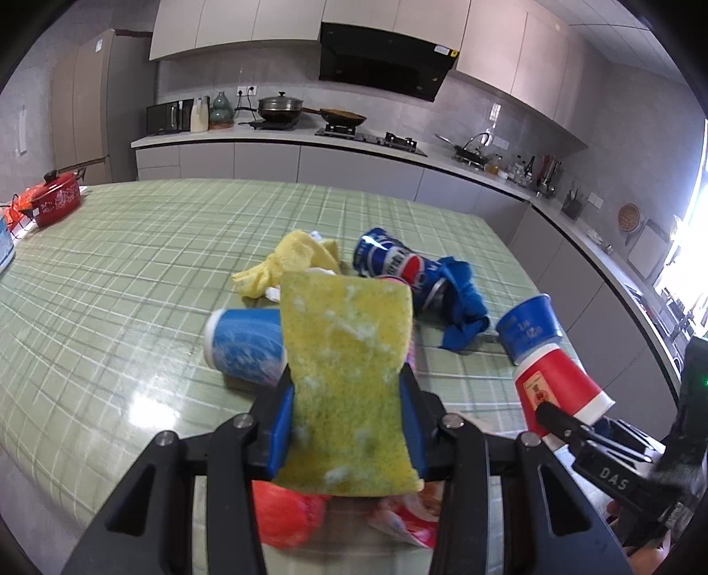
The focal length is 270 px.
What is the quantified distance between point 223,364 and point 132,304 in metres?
0.173

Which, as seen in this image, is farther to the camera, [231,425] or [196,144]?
[196,144]

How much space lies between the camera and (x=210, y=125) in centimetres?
147.0

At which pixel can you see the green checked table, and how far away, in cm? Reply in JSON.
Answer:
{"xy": [133, 266], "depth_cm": 28.6}

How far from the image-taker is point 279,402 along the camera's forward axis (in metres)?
0.086

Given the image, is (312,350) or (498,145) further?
(498,145)

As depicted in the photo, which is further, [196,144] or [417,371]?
[196,144]

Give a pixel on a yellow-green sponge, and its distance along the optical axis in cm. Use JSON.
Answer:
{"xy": [350, 376], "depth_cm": 10.2}

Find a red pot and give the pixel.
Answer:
[58, 199]

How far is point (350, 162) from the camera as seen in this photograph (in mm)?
1456

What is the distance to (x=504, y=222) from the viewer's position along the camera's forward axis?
5.472 feet

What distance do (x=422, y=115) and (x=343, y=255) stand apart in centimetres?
196.2

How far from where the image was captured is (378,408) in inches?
3.86

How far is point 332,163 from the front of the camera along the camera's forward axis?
1459 millimetres

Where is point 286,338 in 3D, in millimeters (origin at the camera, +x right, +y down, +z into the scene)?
(-23, 15, 105)

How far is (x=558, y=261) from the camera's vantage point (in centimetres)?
126.5

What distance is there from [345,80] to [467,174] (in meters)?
1.098

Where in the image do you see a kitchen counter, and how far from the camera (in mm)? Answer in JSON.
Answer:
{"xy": [283, 137], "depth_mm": 1366}

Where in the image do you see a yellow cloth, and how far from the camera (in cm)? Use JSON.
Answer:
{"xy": [292, 261], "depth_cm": 27.4}

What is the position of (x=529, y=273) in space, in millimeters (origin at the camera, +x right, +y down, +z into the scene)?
(1270, -193, 1553)

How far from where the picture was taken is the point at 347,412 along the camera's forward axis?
97 millimetres

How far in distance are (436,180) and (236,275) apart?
158.8cm
